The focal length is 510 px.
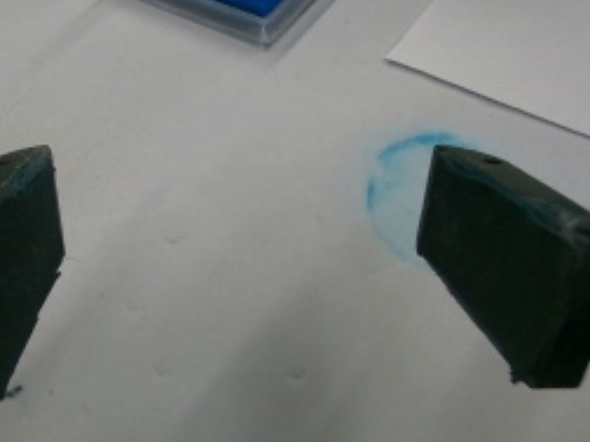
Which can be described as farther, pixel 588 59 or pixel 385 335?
pixel 588 59

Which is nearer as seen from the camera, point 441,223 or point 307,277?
point 441,223

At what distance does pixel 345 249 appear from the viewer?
0.500 ft

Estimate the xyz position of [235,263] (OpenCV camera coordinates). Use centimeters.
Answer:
(-1.8, 1.3, 15.1)

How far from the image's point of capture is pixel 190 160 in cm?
17.1

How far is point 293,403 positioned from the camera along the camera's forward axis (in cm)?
13.1

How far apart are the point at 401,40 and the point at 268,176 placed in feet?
0.250

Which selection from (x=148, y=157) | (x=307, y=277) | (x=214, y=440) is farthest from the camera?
(x=148, y=157)

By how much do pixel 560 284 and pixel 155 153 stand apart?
0.434 ft

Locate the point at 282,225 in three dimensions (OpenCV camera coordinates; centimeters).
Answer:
(-0.4, 0.1, 15.7)

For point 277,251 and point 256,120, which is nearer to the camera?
point 277,251

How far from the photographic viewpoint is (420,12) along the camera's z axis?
203mm

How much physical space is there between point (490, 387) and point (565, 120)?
0.091 m

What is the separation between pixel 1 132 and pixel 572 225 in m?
0.187

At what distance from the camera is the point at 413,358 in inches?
5.38

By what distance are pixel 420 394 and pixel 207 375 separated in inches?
2.12

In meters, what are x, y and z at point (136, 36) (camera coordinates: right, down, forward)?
(-0.067, -0.078, 0.205)

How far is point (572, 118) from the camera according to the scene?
17.4cm

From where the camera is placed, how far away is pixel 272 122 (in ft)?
0.583

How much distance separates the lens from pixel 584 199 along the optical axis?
0.522 ft

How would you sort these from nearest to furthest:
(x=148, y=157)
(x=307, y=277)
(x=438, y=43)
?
(x=307, y=277), (x=148, y=157), (x=438, y=43)

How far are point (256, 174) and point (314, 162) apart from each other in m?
0.019

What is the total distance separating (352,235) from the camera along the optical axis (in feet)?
0.508
